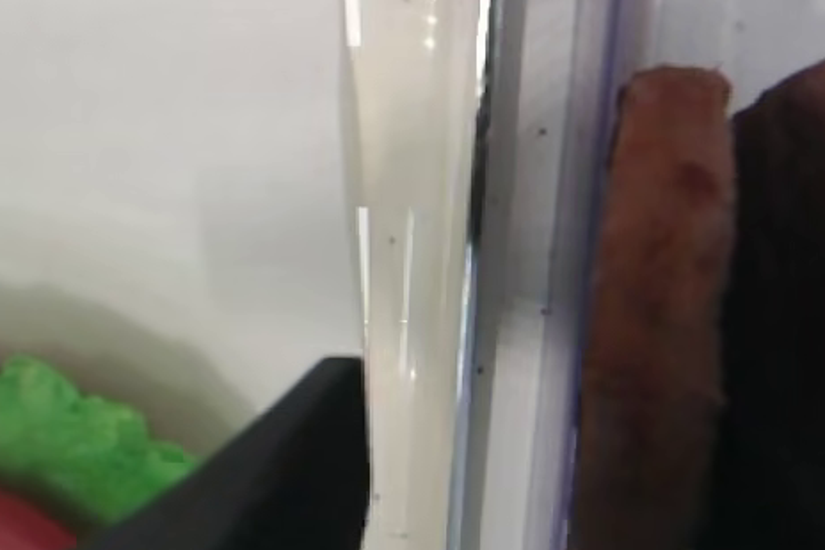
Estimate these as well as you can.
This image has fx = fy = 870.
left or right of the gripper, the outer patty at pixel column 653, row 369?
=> right
